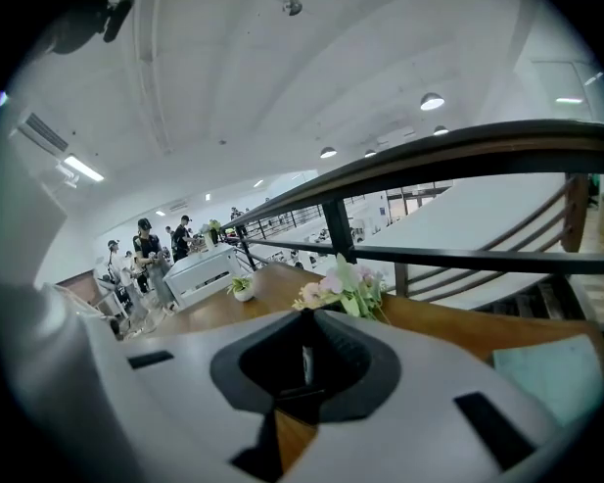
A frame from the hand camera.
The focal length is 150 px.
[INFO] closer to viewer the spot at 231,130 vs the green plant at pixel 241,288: the green plant at pixel 241,288
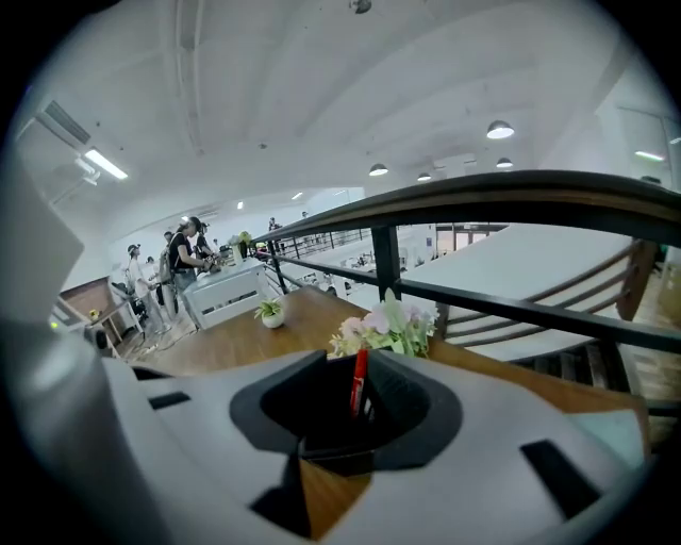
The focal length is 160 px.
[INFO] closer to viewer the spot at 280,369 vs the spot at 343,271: the spot at 280,369
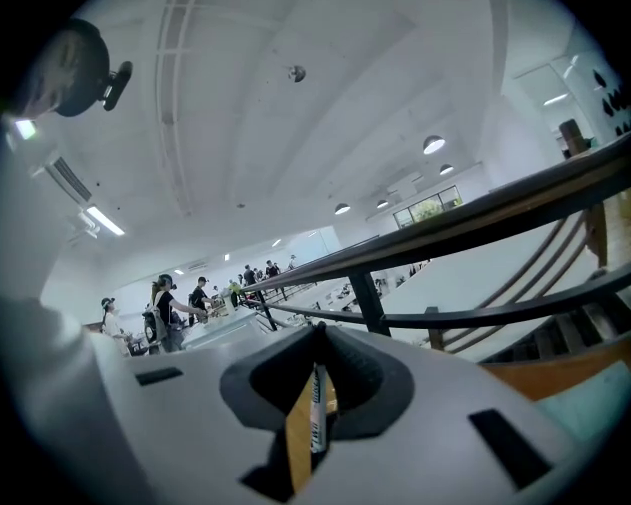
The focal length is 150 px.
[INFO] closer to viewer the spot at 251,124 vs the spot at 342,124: the spot at 251,124
